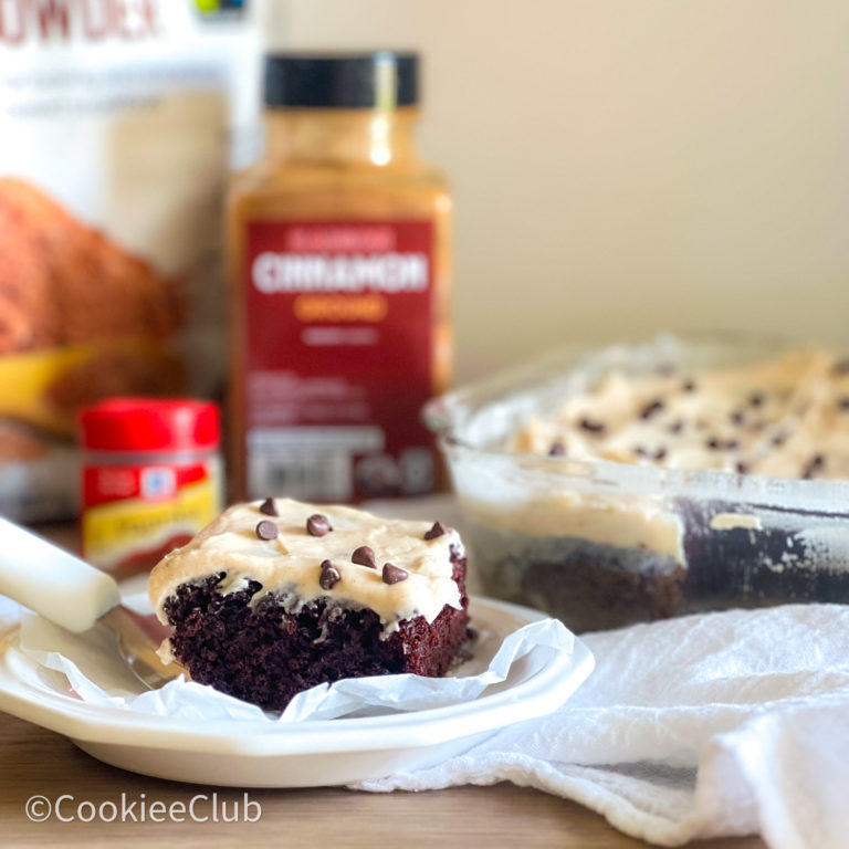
Taking depth into account, the red plastic cap at pixel (150, 425) and the spot at (323, 628) are 0.153 meters apart.
Taking depth into account, the spot at (492, 630) and the red cinnamon label at pixel (337, 358) are 0.175 meters apart.
Taking depth into account, the jar lid at pixel (343, 80) and the slice of chocolate cake at pixel (311, 598) are 0.223 meters apart.
Taking depth into account, the spice jar with red cap at pixel (146, 478) and the cinnamon jar at pixel (337, 286) are 0.097 meters apart.
Taking depth into account, the spot at (369, 301) and the spot at (632, 51) are 0.140 meters apart.
The red cinnamon label at pixel (337, 358) lies at roughly 0.672 meters from the camera.
In this image, the depth of the spot at (492, 630) is roughly 0.521 meters.
The slice of chocolate cake at pixel (311, 598) has a depth from the camera of 0.482 meters.
